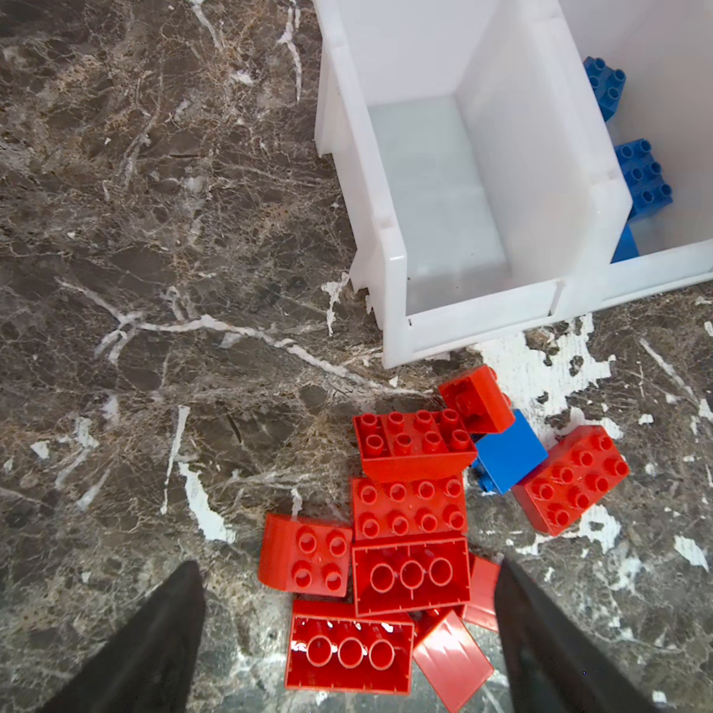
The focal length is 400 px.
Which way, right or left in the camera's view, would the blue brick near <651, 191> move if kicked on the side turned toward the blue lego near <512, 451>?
Right

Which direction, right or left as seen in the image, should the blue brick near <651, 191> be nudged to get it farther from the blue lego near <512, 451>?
Right

